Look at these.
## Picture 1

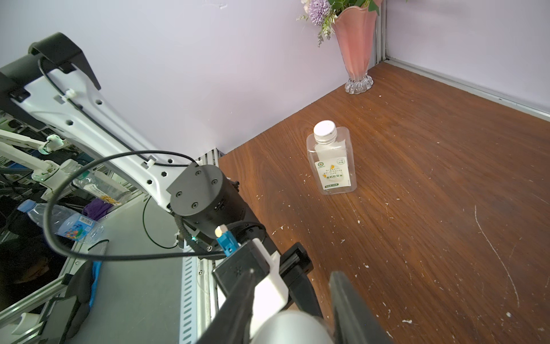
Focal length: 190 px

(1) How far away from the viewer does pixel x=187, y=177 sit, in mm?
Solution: Around 232 mm
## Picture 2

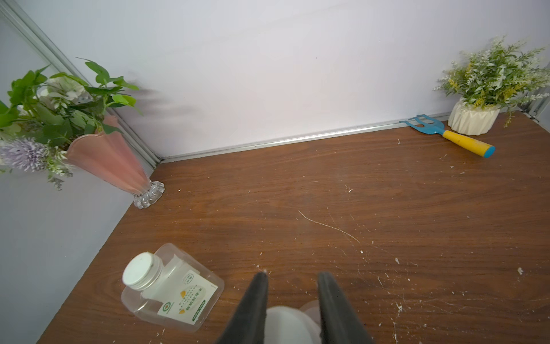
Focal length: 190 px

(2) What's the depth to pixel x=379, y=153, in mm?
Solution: Around 502 mm
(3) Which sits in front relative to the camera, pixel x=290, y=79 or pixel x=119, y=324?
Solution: Pixel x=119, y=324
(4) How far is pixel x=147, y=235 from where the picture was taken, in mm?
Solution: Around 486 mm
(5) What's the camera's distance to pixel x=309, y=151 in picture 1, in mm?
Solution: Around 355 mm
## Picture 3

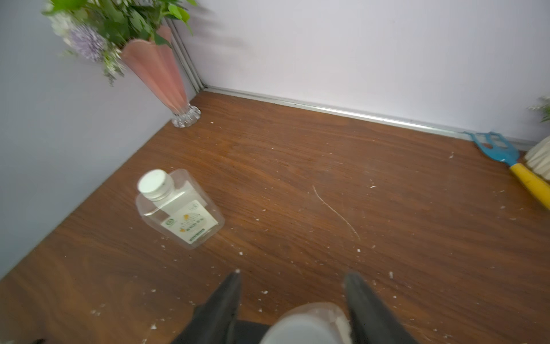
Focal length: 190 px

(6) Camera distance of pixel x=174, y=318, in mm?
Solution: Around 311 mm
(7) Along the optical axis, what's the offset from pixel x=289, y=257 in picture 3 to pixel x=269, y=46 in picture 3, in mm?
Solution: Around 185 mm
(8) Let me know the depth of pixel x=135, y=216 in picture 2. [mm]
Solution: Around 540 mm
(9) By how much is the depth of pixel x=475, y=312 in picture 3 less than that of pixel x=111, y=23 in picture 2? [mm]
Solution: 177 mm
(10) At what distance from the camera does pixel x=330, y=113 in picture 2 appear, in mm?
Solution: Around 583 mm
